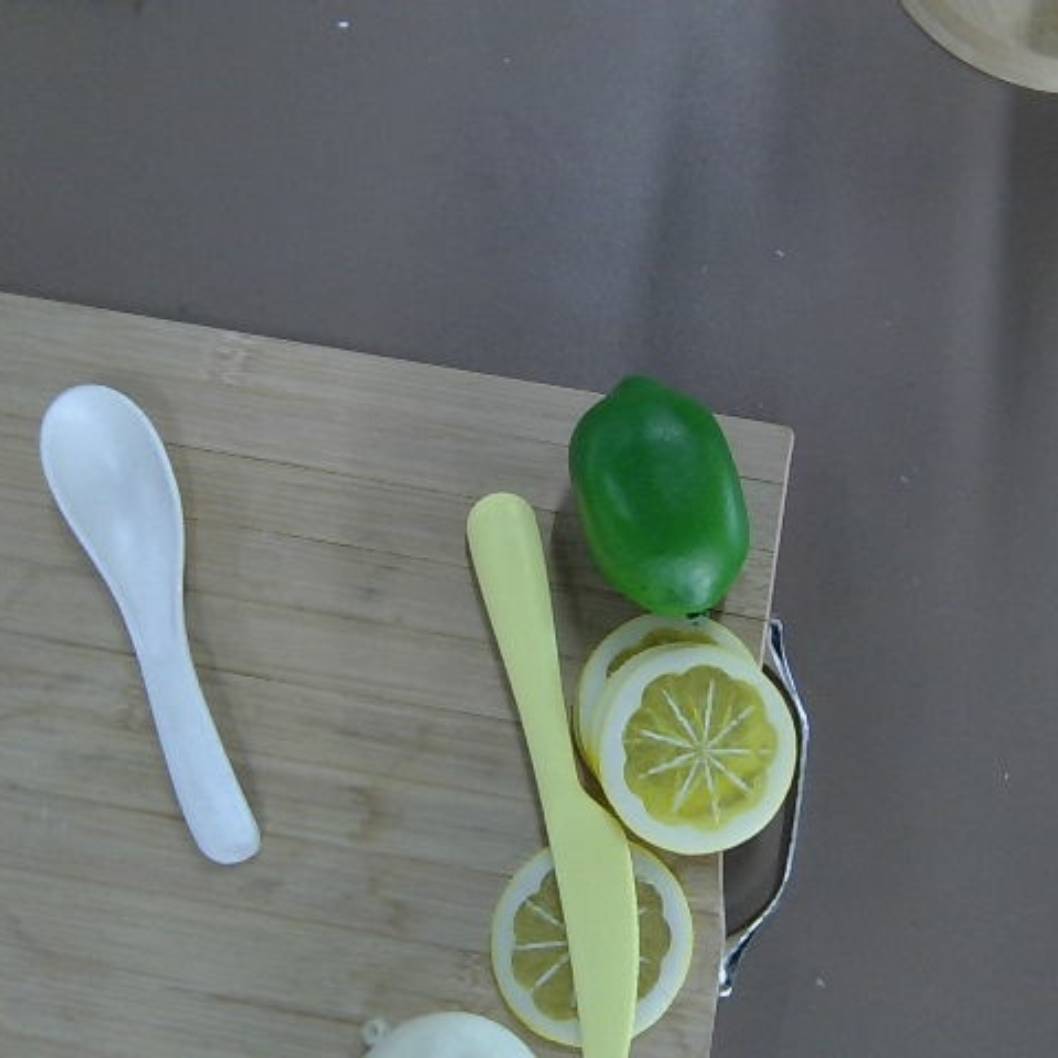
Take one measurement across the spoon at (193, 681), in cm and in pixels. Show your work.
Physical size ≈ 14.9 cm
Opposite edges: (75, 389), (259, 842)
Apparent size = √((259 - 75)² + (842 - 389)²) = 489 px
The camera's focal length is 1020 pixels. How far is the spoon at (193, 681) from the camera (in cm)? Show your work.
Distance = focal length · physical size / apparent size = 1020 · 14.9 / 489 = 31.1 cm
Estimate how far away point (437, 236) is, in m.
0.360
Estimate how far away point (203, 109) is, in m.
0.367
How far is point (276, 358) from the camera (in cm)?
33.9
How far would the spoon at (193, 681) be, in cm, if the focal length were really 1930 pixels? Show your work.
Distance = focal length · physical size / apparent size = 1930 · 14.9 / 489 = 58.8 cm
